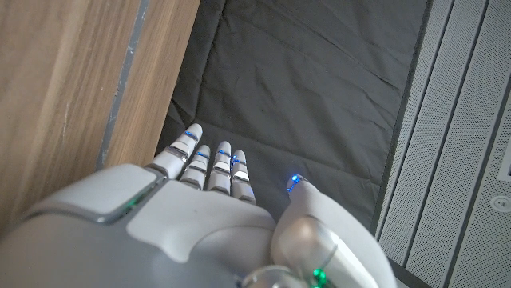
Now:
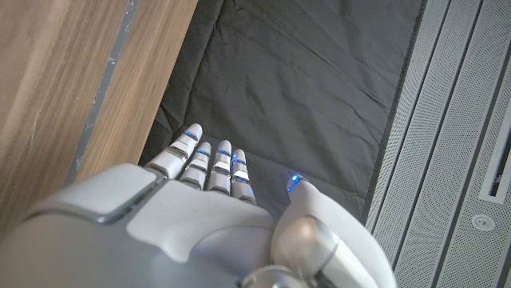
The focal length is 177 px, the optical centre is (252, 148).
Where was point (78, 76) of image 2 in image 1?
[102, 65]
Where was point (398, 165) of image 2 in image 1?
[410, 147]
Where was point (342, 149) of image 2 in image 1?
[355, 135]
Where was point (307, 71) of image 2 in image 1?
[317, 56]
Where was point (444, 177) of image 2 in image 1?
[459, 157]
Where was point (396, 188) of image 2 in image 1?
[409, 171]
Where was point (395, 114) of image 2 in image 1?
[409, 95]
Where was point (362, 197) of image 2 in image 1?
[376, 183]
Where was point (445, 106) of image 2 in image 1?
[458, 86]
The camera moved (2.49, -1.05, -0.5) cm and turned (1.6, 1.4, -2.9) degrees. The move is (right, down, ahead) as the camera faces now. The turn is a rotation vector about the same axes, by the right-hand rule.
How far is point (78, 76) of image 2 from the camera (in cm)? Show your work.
Match in image 1: (102, 65)
Lens distortion: small, but non-square pixels can throw off triangulation
Estimated depth: about 16.3 cm
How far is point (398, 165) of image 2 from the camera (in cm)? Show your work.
Match in image 1: (410, 147)
Lens distortion: small
With the camera's turn undone = (410, 147) rotated by (-1.6, -1.4, 2.9) degrees = (402, 160)
Shift in y = 160 - 165 = -5 px, too small to triangulate
Estimated depth: about 127.8 cm
